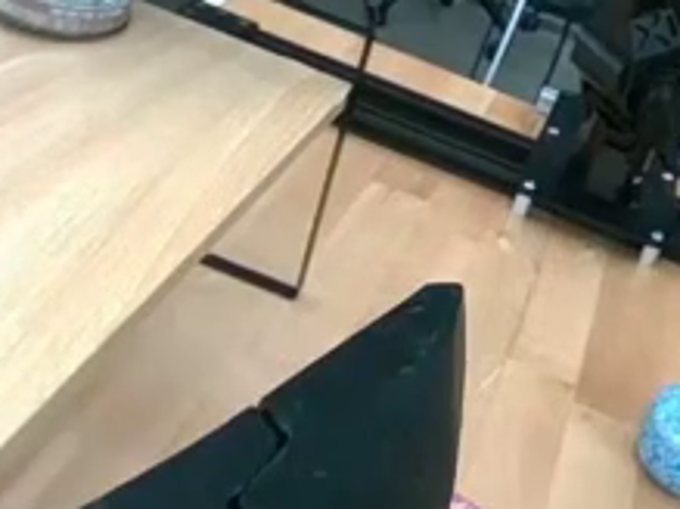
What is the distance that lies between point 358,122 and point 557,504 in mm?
378

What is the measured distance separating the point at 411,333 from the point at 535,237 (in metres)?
0.68

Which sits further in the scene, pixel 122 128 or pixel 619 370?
pixel 619 370

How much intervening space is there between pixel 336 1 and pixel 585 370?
2.59 meters

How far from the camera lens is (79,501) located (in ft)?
1.61

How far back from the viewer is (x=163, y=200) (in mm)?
433

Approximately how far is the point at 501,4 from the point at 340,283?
2.72 metres

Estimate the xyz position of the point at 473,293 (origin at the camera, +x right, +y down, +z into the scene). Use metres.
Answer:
(0.091, 0.026, 0.677)

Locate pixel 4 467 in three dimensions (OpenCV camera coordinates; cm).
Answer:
(-9.5, 6.1, 32.4)

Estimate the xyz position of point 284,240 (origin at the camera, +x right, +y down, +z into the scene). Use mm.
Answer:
(-33, -10, 675)

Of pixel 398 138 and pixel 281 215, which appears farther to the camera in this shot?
pixel 398 138

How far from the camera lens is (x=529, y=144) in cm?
82.5

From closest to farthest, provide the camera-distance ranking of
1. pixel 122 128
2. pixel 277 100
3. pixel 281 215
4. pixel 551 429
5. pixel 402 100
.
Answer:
pixel 122 128 → pixel 277 100 → pixel 551 429 → pixel 281 215 → pixel 402 100

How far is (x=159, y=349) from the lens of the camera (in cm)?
57.5

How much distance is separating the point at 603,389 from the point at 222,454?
585 mm

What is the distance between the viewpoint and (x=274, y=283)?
640 millimetres

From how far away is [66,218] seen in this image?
410mm

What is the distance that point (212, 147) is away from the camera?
0.47m

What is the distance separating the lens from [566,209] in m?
0.76

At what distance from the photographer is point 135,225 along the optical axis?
415 mm

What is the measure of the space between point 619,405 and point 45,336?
0.38 meters

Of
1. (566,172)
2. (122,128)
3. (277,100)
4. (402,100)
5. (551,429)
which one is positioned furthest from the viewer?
(402,100)

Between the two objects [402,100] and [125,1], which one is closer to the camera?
[125,1]
